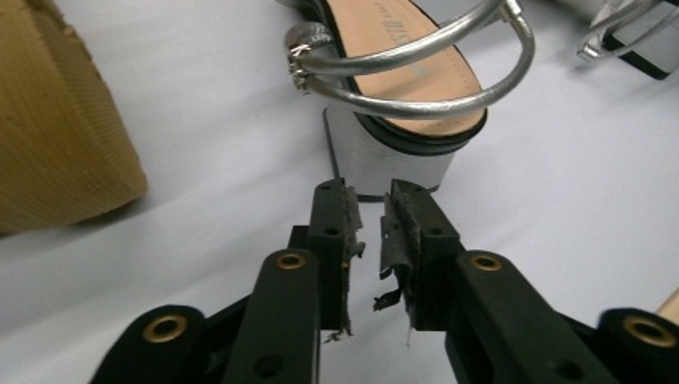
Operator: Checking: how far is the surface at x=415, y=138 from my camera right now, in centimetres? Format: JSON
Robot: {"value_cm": 12.2}
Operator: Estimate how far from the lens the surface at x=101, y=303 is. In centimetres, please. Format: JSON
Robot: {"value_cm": 12.5}
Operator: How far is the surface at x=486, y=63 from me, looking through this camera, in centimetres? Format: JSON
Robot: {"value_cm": 22.5}
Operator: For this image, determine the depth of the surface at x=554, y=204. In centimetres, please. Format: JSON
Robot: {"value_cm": 17.5}
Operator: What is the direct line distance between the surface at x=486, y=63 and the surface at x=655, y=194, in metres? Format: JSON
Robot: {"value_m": 0.121}
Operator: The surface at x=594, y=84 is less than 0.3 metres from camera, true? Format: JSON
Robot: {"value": true}
